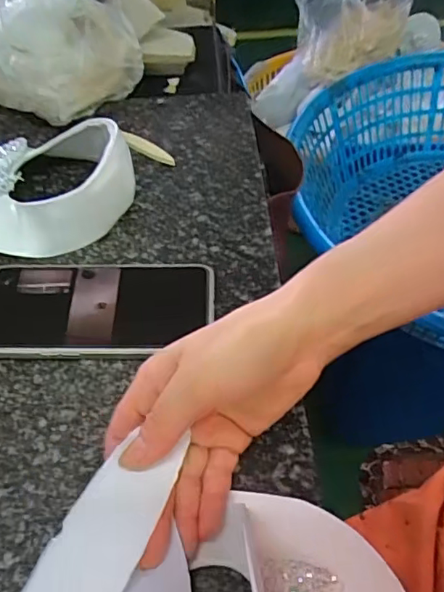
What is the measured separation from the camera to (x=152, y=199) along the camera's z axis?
44.8cm

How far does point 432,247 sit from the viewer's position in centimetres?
31.5

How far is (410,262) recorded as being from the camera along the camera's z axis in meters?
0.311

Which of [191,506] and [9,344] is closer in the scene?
[191,506]

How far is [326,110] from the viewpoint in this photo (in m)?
0.793

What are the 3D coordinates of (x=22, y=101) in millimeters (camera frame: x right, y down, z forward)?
(-184, -179, 501)

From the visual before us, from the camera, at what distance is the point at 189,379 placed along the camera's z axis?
0.857 ft

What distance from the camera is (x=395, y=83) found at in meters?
0.834

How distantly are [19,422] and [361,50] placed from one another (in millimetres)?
1171

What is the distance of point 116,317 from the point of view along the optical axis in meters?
0.361

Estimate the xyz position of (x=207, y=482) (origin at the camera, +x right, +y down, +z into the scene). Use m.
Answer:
(-0.008, 0.100, 0.285)

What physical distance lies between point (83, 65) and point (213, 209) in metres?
0.197

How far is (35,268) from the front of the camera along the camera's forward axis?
38.8cm

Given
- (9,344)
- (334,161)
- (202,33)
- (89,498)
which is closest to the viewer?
(89,498)

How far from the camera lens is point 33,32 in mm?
502

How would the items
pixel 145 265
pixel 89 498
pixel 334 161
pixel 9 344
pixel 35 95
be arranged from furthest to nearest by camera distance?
pixel 334 161, pixel 35 95, pixel 145 265, pixel 9 344, pixel 89 498

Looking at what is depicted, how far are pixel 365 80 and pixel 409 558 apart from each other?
2.127ft

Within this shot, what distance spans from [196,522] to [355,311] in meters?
0.139

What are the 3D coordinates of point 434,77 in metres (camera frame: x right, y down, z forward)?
(0.305, -0.314, 0.840)

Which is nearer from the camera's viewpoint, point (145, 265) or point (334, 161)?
point (145, 265)

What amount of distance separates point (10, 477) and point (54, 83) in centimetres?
34.3

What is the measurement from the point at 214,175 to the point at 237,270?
4.23 inches
